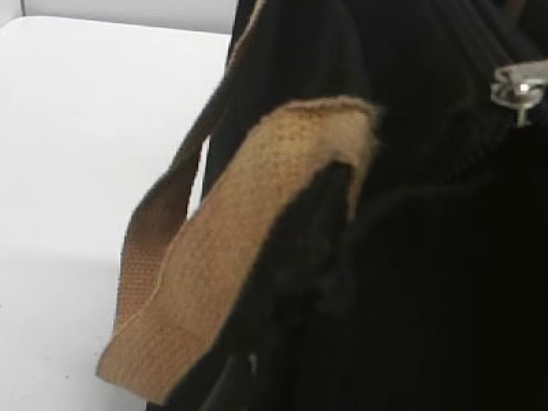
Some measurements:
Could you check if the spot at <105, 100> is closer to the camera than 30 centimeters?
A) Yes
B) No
B
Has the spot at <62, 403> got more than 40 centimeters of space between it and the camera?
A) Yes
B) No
B
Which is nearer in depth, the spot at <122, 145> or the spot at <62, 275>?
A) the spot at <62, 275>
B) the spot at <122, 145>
A
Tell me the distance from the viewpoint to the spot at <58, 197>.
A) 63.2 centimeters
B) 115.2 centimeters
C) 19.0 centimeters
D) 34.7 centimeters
D
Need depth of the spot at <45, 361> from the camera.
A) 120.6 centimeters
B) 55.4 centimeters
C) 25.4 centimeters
C
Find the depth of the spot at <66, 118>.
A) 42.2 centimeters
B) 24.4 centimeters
A
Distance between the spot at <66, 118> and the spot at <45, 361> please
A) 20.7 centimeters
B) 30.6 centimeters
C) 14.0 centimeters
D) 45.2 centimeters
A
